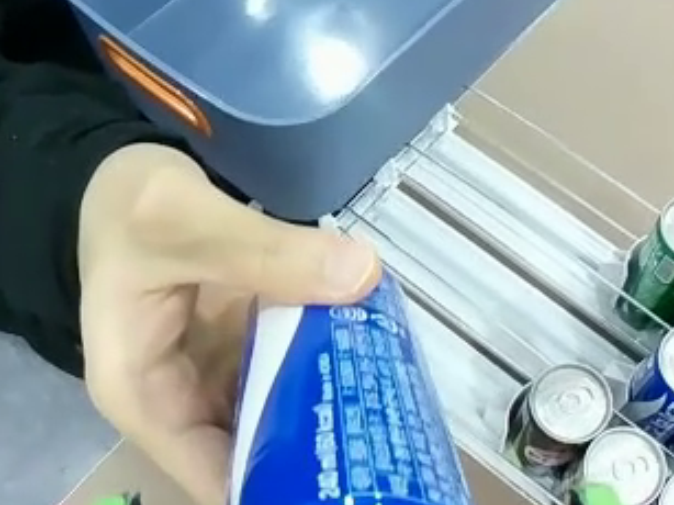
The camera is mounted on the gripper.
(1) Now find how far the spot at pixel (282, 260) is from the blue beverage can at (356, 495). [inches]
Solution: About 3.4in apart.
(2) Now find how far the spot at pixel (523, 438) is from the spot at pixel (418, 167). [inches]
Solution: About 10.6in apart.
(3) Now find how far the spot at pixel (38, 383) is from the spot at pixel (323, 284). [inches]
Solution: About 60.4in apart.
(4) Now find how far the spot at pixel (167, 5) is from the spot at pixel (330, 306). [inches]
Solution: About 13.5in apart.
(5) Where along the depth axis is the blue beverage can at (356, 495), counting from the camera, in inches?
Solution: Close to 4.8in.
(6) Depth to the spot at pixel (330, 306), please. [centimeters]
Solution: Roughly 18.9cm from the viewpoint.
